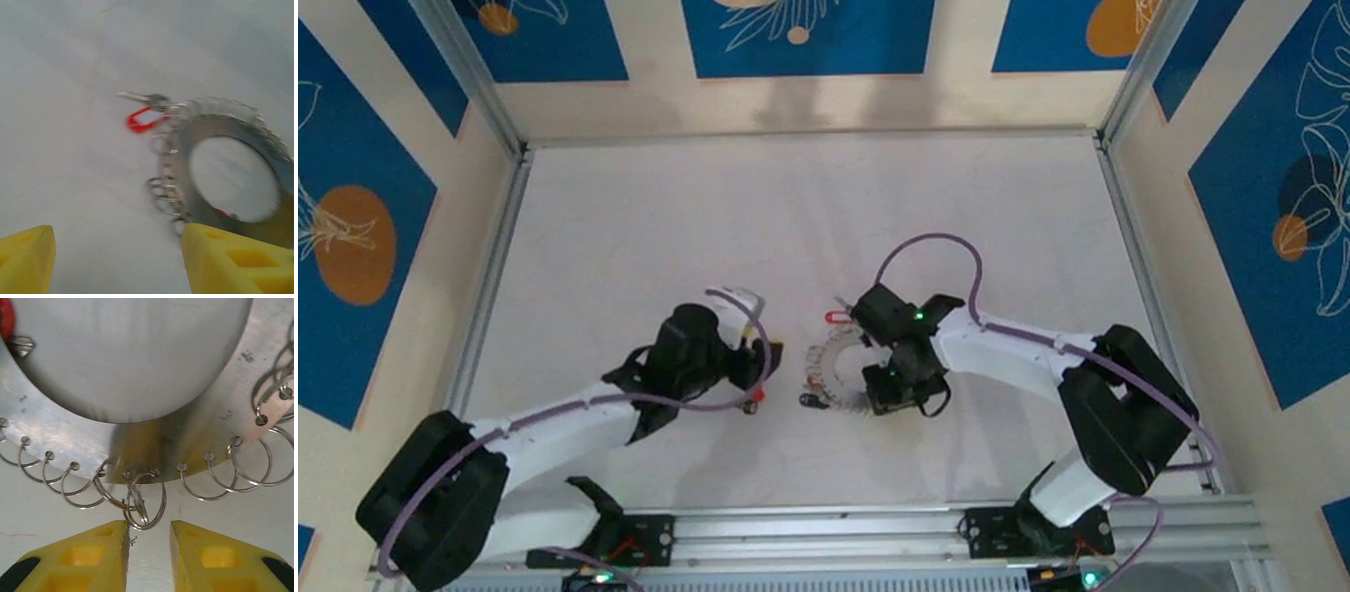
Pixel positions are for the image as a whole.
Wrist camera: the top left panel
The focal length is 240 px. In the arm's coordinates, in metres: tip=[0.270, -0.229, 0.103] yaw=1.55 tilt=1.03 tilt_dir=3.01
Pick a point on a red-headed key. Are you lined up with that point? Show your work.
Red-headed key: at (139, 121)
Where the gripper would land if it went straight down: (96, 264)
Error right in the picture ~ 0.038 m
Error up in the picture ~ 0.127 m
Picture right, in the arm's axes = (cos(yaw), sin(yaw)) = (cos(1.55), sin(1.55)) = (0.021, 1.000)
Picture up, in the arm's axes = (-sin(yaw), cos(yaw)) = (-1.000, 0.021)
Move = error right * picture right + error up * picture up = 0.038 * (0.021, 1.000) + 0.127 * (-1.000, 0.021) = (-0.126, 0.041) m
Goal = tip + move = (0.270, -0.229) + (-0.126, 0.041) = (0.144, -0.188) m
Distance to move = sqrt((-0.126)**2 + 0.041**2) = 0.133 m
Lined up (within 0.02 m)? 0.133 >= 0.02, so no
